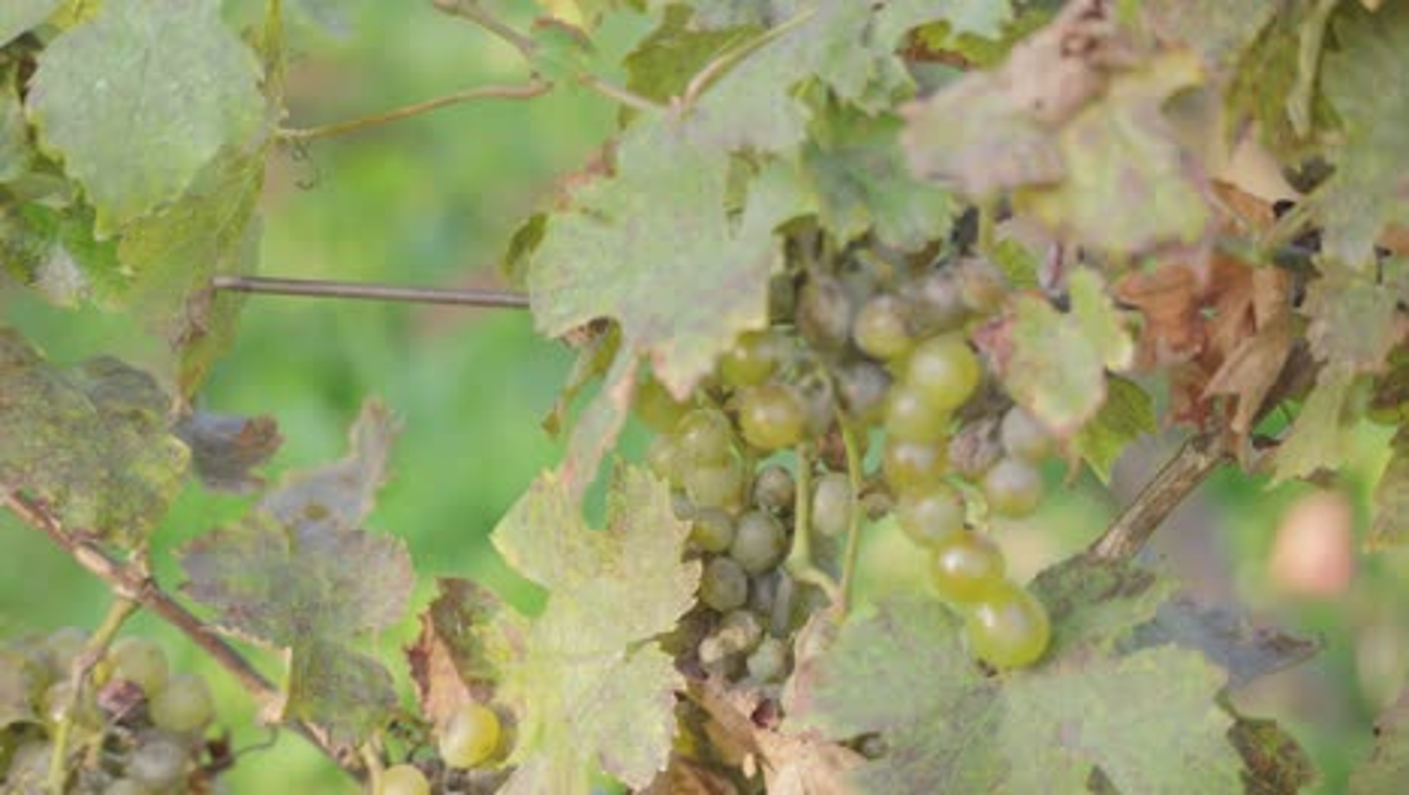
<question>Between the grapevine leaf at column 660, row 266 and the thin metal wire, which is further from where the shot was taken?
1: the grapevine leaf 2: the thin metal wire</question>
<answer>2</answer>
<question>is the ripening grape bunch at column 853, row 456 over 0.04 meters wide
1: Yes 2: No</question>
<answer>1</answer>
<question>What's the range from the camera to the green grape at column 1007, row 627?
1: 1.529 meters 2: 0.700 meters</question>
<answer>2</answer>
